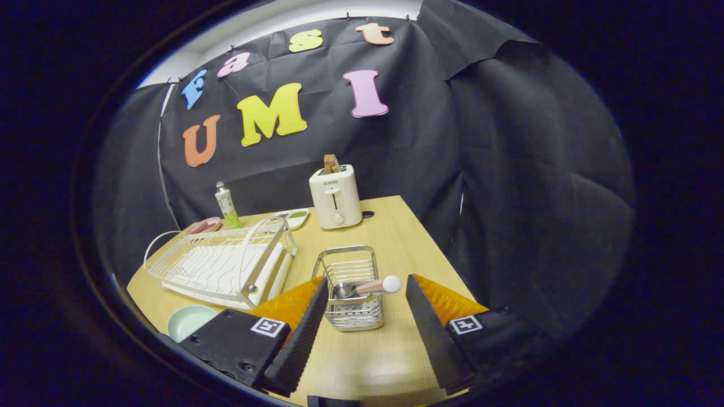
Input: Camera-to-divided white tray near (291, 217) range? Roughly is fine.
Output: 609 millimeters
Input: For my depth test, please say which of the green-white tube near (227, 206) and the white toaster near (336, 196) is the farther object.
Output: The green-white tube
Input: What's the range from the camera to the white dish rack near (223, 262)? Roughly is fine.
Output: 328 millimeters
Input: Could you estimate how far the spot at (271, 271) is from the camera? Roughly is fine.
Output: 297 millimeters
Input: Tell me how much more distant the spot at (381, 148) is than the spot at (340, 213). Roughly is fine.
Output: 298 millimeters
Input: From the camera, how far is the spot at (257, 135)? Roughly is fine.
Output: 685 millimeters
